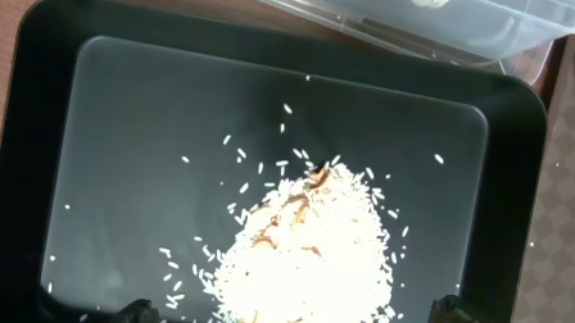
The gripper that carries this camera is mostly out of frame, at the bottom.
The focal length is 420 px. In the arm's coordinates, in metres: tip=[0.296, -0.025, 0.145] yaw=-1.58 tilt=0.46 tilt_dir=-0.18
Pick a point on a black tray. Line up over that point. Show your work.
Black tray: at (141, 81)
Going straight down, the gripper lands at: (267, 230)
Error right in the picture: about -0.074 m
Error up in the picture: about 0.085 m
Picture right, in the arm's axes = (cos(yaw), sin(yaw)) = (cos(-1.58), sin(-1.58)) = (-0.009, -1.000)
Picture up, in the arm's axes = (-sin(yaw), cos(yaw)) = (1.000, -0.009)
Move = error right * picture right + error up * picture up = -0.074 * (-0.009, -1.000) + 0.085 * (1.000, -0.009) = (0.086, 0.073) m
Target = tip + move = (0.296, -0.025) + (0.086, 0.073) = (0.382, 0.048) m
Distance to move = sqrt(0.086^2 + 0.073^2) = 0.113 m
Lined up before the move (within 0.02 m)? 0.113 >= 0.02, so no
